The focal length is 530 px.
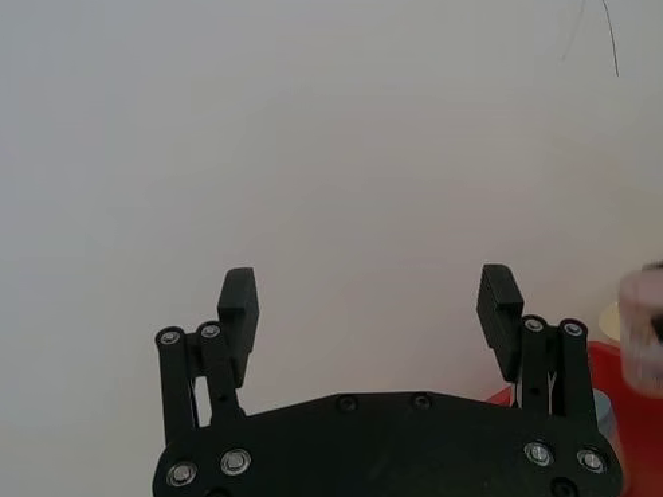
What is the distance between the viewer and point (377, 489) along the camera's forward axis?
10.1 centimetres

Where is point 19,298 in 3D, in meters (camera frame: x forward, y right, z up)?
(0.395, -0.224, -0.036)

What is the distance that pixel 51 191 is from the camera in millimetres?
394

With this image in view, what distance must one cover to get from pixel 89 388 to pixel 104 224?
0.124 metres

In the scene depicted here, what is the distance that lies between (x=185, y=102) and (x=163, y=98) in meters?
0.017

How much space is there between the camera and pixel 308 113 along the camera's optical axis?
0.452 metres

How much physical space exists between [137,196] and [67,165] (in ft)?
0.172

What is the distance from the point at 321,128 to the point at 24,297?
0.261 metres

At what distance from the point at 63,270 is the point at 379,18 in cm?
33.4

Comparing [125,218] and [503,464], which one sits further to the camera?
[125,218]

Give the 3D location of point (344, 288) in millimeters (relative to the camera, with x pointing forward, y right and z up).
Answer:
(475, 12, -35)

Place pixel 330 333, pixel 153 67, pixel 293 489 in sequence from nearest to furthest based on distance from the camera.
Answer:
1. pixel 293 489
2. pixel 153 67
3. pixel 330 333

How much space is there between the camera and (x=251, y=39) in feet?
1.402

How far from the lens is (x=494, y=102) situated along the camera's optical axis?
51.9 centimetres

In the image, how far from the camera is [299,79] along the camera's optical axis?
446 mm

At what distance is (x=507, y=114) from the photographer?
527mm

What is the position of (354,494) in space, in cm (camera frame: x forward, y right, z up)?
(10.0, 0.4, -4.6)

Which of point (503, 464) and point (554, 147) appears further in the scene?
point (554, 147)

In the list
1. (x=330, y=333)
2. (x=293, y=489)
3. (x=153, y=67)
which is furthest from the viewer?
(x=330, y=333)

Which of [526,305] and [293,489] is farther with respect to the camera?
[526,305]

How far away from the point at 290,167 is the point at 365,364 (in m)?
0.191

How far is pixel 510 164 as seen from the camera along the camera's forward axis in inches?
20.97

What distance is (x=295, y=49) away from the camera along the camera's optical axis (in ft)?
1.447
